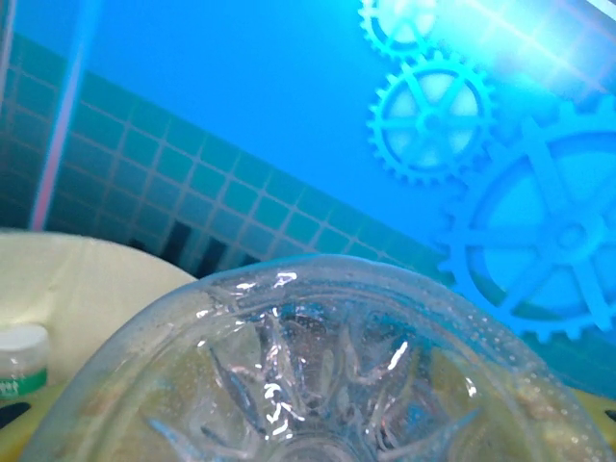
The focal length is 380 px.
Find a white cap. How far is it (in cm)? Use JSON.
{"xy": [17, 337], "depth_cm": 30.7}
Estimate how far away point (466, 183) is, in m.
0.39
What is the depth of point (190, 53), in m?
0.35
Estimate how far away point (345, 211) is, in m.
0.41
